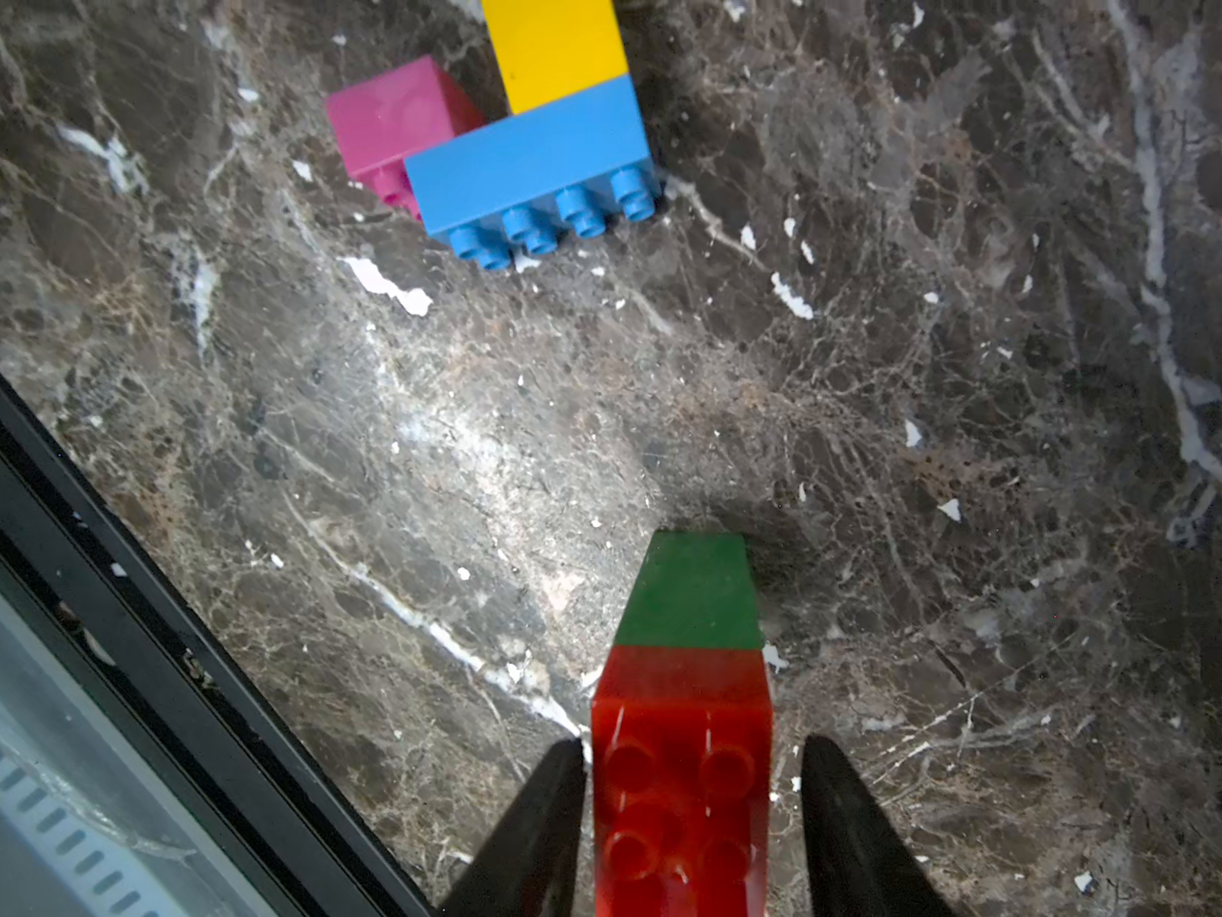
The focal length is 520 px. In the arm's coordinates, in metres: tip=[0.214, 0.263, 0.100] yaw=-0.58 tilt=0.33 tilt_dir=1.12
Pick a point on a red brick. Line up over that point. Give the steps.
Red brick: pixel (681, 699)
Spot straight below the gripper: (688, 765)
Gap right in the picture ≈ -0.001 m
Gap up in the picture ≈ 0.014 m
Picture right, in the arm's axes = (cos(yaw), sin(yaw)) = (cos(-0.58), sin(-0.58)) = (0.836, -0.548)
Picture up, in the arm's axes = (-sin(yaw), cos(yaw)) = (0.548, 0.836)
Move = gap right * picture right + gap up * picture up = -0.001 * (0.836, -0.548) + 0.014 * (0.548, 0.836) = (0.007, 0.012) m
Goal = tip + move = (0.214, 0.263) + (0.007, 0.012) = (0.221, 0.275) m
Length of the move = sqrt(0.007^2 + 0.012^2) = 0.014 m
Lined up before moving (within 0.02 m)? 0.014 < 0.02, so yes
